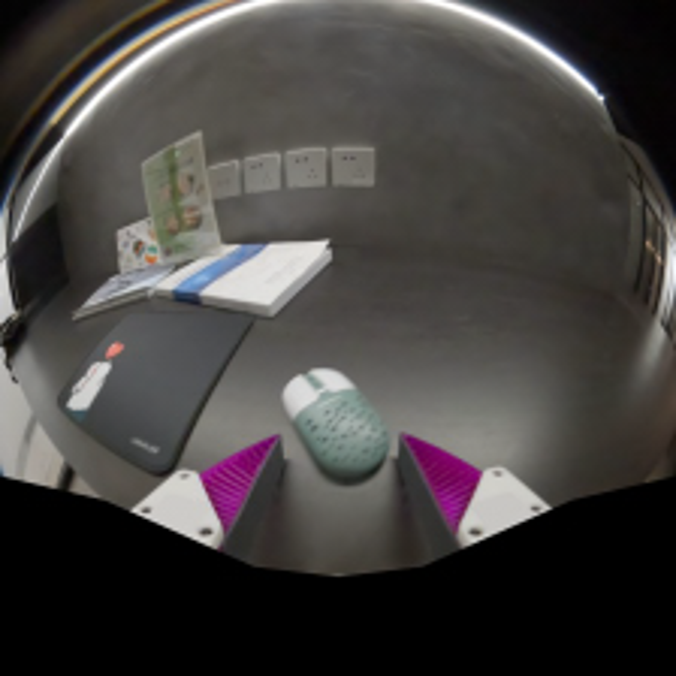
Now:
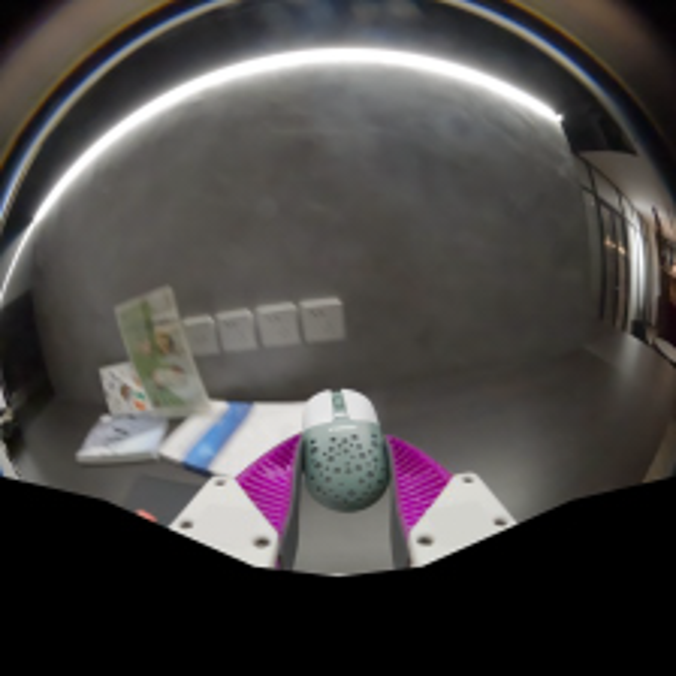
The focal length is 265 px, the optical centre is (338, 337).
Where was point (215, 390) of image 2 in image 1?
[230, 235]
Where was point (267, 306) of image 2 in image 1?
[297, 149]
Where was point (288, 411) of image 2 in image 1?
[300, 248]
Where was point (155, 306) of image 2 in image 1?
[182, 151]
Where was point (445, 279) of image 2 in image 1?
[485, 155]
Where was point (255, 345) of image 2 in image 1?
[278, 186]
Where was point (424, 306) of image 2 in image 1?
[462, 174]
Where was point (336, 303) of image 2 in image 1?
[369, 150]
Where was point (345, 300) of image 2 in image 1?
[379, 150]
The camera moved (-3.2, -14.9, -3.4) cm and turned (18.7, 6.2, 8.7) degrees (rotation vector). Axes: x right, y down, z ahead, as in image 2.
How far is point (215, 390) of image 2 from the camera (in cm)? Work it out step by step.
Match in image 1: (230, 235)
Lens distortion: too large to triangulate
Estimated depth ≈ 63.6 cm
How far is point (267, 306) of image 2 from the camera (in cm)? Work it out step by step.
Match in image 1: (297, 149)
Lens distortion: too large to triangulate
Estimated depth ≈ 58.0 cm
